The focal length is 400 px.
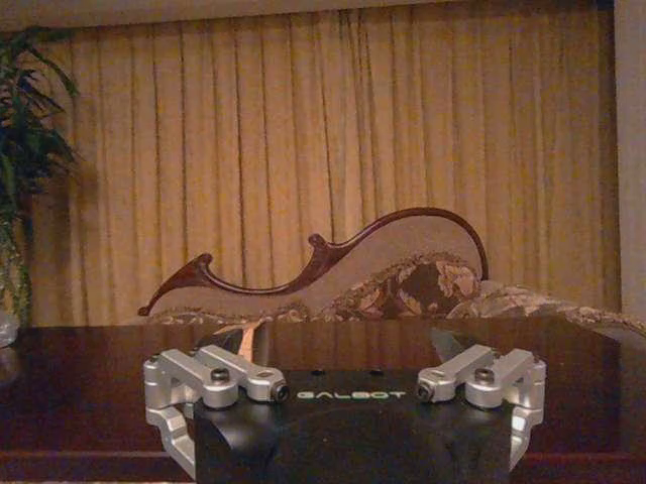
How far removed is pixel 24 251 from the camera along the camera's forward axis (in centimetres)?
247.3

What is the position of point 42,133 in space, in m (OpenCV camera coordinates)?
(-1.365, -0.550, 1.931)

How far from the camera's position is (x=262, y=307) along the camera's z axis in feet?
6.057

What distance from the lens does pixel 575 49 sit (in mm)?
2352

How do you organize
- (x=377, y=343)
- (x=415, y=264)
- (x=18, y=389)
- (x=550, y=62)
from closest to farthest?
1. (x=18, y=389)
2. (x=377, y=343)
3. (x=415, y=264)
4. (x=550, y=62)

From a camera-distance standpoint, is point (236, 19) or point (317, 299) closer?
point (317, 299)

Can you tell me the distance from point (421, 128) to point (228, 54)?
1.271m

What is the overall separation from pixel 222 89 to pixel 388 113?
3.377 feet

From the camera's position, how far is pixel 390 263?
1774mm

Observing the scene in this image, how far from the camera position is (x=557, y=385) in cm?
41.4

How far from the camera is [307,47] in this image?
2400 mm

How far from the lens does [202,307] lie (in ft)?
5.893

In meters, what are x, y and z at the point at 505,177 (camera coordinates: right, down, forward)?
(1.119, -0.404, 2.372)

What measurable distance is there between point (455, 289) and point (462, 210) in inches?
37.57

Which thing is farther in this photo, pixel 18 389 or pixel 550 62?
pixel 550 62

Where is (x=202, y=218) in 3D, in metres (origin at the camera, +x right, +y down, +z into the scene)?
(-0.731, -0.166, 2.469)

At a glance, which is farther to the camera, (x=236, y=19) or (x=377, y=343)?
(x=236, y=19)

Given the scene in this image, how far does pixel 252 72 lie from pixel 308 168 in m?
0.695

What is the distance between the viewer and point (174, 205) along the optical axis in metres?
2.475

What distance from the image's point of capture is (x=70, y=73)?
8.137 feet

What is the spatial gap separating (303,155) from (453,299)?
1.303 metres

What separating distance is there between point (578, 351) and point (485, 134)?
211.8 cm

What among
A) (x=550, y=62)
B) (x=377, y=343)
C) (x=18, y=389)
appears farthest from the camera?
(x=550, y=62)
